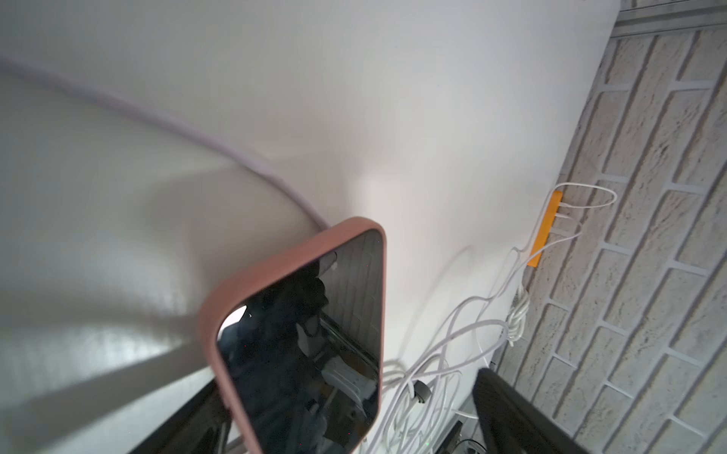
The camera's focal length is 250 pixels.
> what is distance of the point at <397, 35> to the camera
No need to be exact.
It's about 4 in away.
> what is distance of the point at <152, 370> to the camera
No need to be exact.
It's about 3 in away.
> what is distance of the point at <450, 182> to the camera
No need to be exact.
It's about 8 in away.
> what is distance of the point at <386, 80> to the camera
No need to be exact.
It's about 5 in away.
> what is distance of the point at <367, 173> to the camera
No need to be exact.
It's about 5 in away.
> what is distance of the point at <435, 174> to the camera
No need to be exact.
It's about 7 in away.
